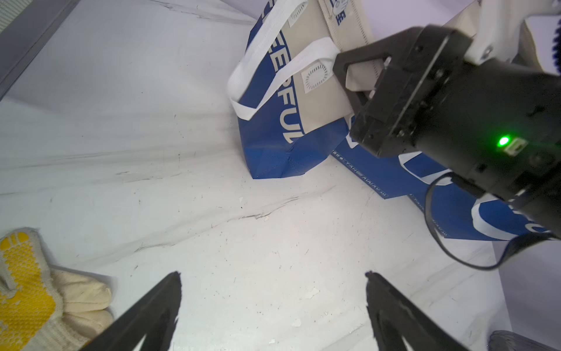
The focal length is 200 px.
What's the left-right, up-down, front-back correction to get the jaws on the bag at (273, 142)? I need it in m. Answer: Left 0.003 metres / up 0.003 metres / forward 0.189 metres.
